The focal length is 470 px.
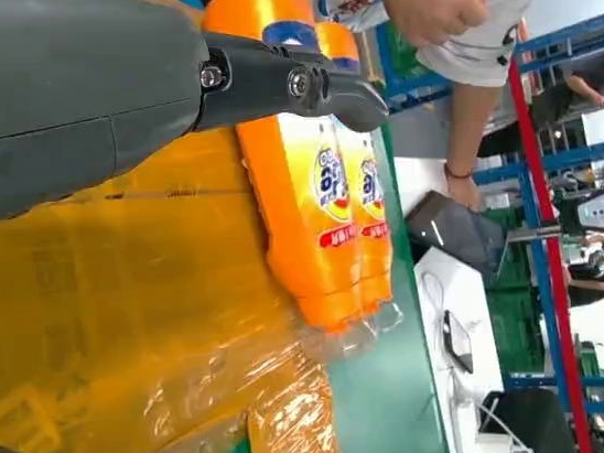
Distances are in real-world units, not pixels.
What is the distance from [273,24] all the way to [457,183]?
2.588 ft

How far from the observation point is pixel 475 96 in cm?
98.7

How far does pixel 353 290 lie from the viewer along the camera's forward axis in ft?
1.25

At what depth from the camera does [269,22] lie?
13.07 inches

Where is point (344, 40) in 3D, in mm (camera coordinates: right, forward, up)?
(37, 432, 168)

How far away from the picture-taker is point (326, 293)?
0.37 m

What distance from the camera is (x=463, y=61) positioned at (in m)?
0.92

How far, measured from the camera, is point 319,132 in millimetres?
360

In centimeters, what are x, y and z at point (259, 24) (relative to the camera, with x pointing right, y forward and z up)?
(-3.1, 33.2, 14.2)

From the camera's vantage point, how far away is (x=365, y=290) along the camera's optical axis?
0.43 meters

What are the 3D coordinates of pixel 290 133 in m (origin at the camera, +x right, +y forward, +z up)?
(-0.009, 0.347, 0.068)

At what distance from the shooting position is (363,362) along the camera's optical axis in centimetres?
54.3

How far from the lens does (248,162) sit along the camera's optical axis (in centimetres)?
37.0
